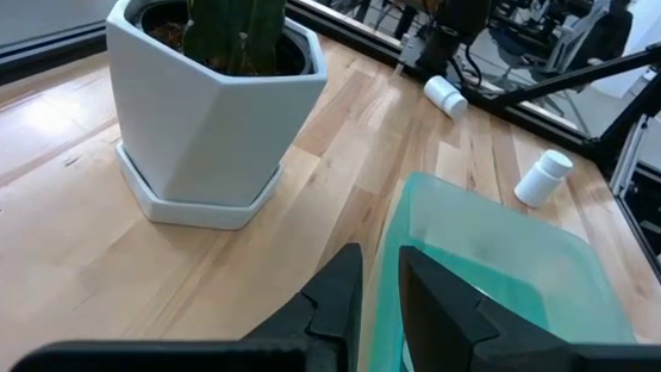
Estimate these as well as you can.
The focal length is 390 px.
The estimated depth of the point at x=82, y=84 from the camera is 393 millimetres.
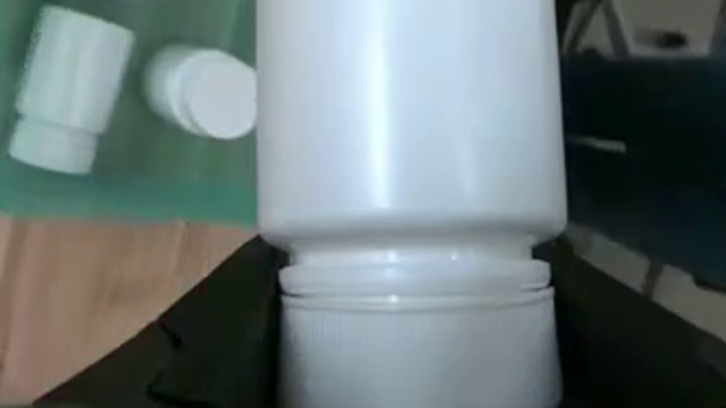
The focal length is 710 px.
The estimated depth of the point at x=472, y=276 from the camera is 85 millimetres.
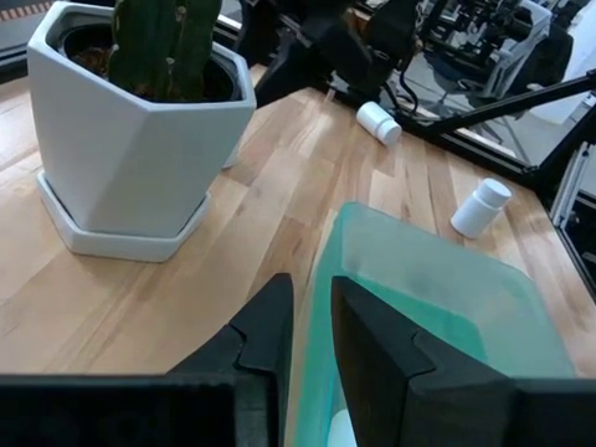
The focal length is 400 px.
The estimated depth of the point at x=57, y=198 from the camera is 282 millimetres.
